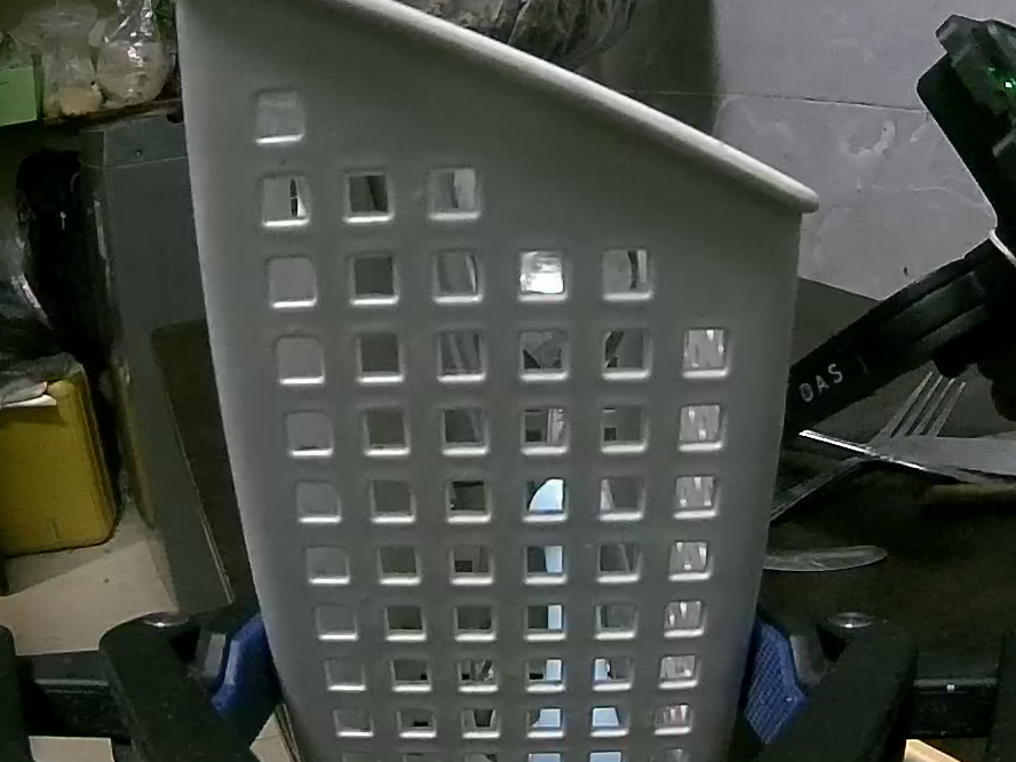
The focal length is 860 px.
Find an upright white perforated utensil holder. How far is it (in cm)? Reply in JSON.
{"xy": [501, 389], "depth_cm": 9.4}
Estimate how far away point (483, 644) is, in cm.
10.7
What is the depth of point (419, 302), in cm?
9.1
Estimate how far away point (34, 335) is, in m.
1.522
